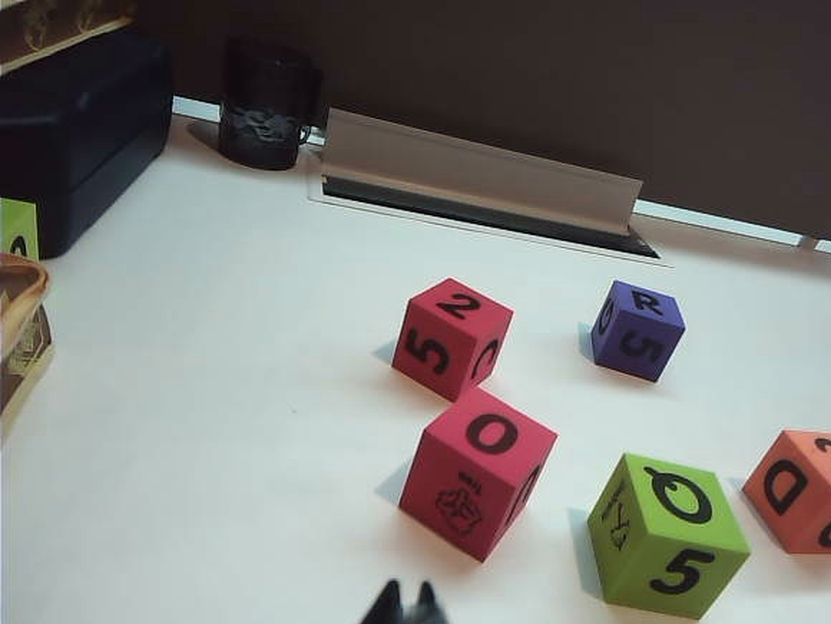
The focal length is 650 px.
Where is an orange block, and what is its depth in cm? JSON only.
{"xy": [820, 494], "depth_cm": 36.0}
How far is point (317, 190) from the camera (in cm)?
61.6
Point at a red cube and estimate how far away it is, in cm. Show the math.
Pixel: (453, 330)
Edge pixels: (424, 384), (474, 291)
Apparent size = √((474 − 424)² + (384 − 291)²) = 106 px
Real size ≈ 6.8 cm
Distance from the camera = focal length × real size ÷ apparent size = 650 × 6.8 ÷ 106 = 41.7 cm
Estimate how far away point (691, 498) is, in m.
0.310
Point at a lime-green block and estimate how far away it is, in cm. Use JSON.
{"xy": [669, 545], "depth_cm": 28.6}
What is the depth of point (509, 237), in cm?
65.8
